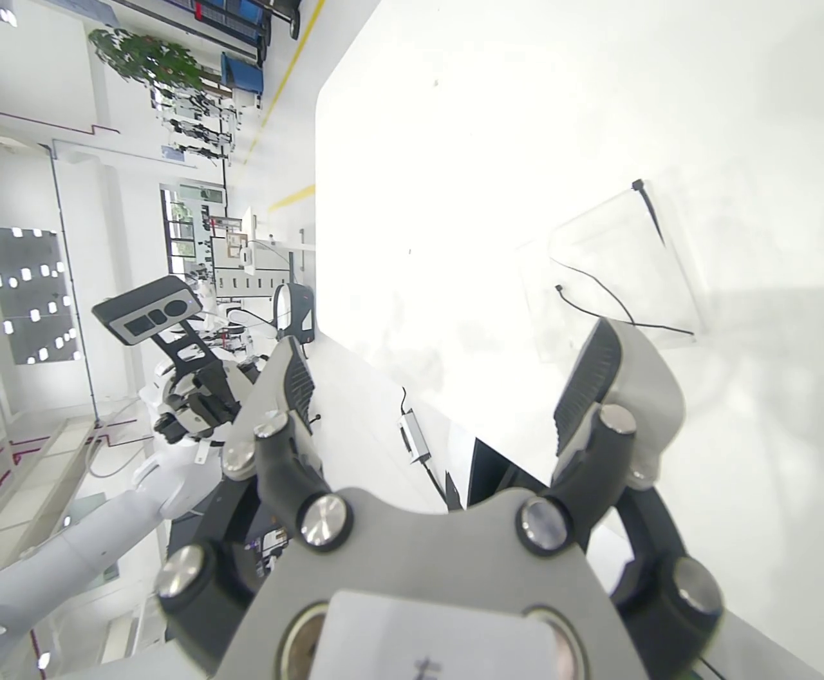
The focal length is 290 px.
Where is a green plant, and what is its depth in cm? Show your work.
Location: (147, 60)
Opposite edges: (140, 81), (152, 37)
Apparent size = √((152 - 140)² + (81 - 37)²) = 46 px
Actual size ≈ 56.8 cm
Distance = focal length × actual size / apparent size = 290 × 56.8 / 46 = 358.1 cm
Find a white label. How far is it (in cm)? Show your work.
Location: (373, 636)
Opposite edges: (321, 635), (553, 635)
Apparent size = 553 - 321 = 232 px
Actual size ≈ 3.7 cm
Distance = focal length × actual size / apparent size = 290 × 3.7 / 232 = 4.6 cm
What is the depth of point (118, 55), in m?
3.48
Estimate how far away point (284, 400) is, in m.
0.09
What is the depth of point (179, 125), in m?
4.69
